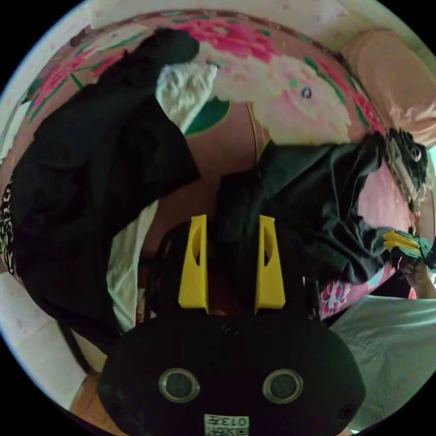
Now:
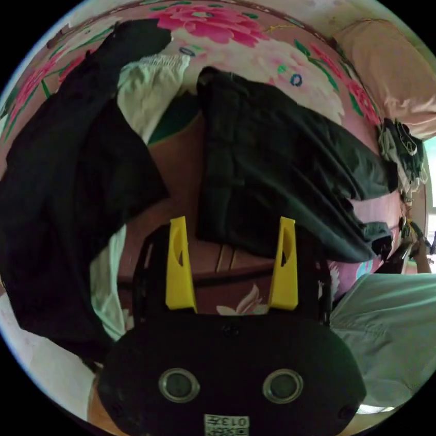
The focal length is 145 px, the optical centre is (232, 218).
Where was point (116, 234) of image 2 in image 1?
[148, 208]
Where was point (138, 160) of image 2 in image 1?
[176, 145]
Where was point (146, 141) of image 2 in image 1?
[183, 132]
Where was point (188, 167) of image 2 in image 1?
[218, 157]
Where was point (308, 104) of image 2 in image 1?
[317, 115]
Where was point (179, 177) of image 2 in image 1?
[210, 164]
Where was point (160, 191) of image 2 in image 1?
[193, 174]
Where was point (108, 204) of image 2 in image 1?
[145, 178]
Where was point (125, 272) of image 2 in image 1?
[149, 248]
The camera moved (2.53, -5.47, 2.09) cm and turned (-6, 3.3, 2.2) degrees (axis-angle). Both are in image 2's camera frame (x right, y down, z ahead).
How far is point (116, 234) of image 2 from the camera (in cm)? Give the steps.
Same point in image 1: (148, 208)
Lens distortion: too large to triangulate
Depth by eye ≈ 16.9 cm
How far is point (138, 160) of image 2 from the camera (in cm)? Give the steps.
Same point in image 1: (176, 145)
Lens distortion: too large to triangulate
Depth by eye ≈ 17.2 cm
